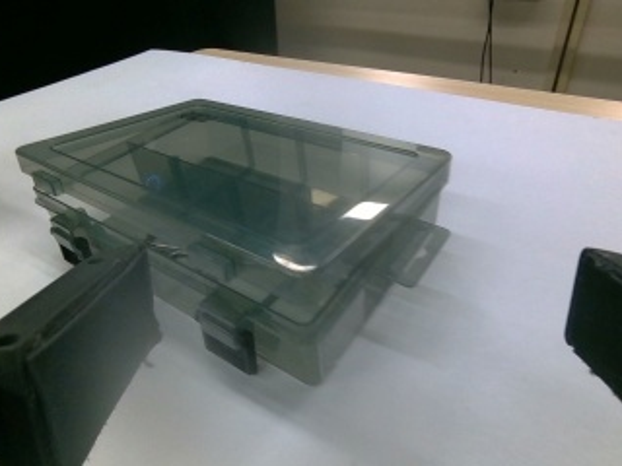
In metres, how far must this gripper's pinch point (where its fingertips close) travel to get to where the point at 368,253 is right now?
0.061

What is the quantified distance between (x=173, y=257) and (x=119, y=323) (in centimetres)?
10.4

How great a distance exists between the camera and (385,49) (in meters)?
1.550

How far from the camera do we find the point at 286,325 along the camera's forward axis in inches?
5.85

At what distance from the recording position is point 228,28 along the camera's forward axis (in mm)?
1194

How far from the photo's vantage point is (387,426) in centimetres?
15.4

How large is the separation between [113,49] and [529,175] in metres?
0.966

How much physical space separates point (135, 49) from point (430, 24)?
96.6 centimetres

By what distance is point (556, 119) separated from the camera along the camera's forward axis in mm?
343

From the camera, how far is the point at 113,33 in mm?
938

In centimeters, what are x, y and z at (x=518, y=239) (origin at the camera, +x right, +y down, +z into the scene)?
(11.4, 0.4, 23.0)

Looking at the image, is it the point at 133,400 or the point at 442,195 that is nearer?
the point at 133,400

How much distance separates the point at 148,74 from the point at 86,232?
0.383 meters

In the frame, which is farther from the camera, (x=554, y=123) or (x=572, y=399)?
(x=554, y=123)

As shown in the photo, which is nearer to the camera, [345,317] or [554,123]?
[345,317]

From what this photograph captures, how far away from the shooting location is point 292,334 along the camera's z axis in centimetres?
14.7

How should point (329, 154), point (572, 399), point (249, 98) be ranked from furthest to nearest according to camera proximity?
point (249, 98)
point (329, 154)
point (572, 399)

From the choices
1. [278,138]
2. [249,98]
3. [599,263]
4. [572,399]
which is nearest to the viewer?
[599,263]

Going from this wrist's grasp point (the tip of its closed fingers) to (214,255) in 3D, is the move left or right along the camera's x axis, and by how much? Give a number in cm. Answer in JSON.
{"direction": "left", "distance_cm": 4.8}

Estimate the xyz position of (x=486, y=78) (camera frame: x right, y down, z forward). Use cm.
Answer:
(60.5, -53.1, 143.3)

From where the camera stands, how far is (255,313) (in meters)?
0.156

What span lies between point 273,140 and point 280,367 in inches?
6.54

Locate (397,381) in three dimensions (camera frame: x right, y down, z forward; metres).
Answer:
(0.035, 0.060, 0.168)

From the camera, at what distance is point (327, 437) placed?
15.3cm

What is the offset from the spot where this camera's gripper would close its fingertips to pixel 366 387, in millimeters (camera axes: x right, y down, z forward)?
(11, 53, 56)

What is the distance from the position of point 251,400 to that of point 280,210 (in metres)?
0.099

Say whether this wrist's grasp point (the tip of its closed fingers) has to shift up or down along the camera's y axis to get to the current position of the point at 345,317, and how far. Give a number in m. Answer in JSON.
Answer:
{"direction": "down", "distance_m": 0.024}
